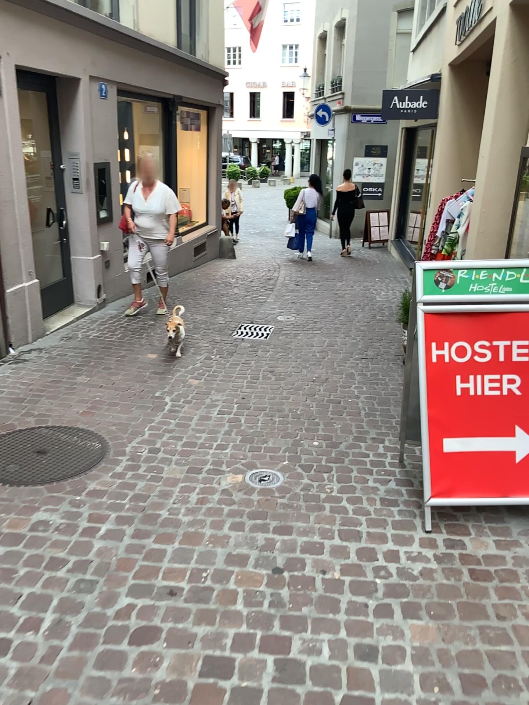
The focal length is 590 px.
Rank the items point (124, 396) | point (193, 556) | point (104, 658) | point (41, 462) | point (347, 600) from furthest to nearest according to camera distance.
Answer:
point (124, 396), point (41, 462), point (193, 556), point (347, 600), point (104, 658)

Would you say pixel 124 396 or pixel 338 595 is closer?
pixel 338 595

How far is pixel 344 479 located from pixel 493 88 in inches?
123

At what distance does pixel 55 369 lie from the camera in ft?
14.9

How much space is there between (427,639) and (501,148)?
11.7ft

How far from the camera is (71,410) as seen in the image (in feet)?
12.7

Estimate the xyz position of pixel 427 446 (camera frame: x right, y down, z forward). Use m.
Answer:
(0.73, 0.46, 2.63)

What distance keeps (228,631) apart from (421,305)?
5.15ft

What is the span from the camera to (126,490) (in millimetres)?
2932

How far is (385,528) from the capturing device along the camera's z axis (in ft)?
8.57

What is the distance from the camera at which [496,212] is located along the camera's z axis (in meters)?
4.46

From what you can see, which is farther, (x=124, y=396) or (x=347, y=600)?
(x=124, y=396)

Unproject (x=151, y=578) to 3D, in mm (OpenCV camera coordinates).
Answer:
(-436, 911, 2285)

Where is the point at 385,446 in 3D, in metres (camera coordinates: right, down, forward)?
(0.72, 0.60, 3.46)

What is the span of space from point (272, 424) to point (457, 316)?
153 centimetres

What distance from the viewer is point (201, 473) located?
3.12 meters

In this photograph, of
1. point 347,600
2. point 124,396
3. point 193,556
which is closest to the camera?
point 347,600

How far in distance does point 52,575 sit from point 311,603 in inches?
39.8

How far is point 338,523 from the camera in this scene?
2.66 m

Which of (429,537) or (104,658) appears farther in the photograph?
(429,537)

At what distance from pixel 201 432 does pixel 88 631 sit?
5.53 ft

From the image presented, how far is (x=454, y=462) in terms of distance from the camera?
2.65 metres

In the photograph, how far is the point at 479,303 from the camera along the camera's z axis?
264cm
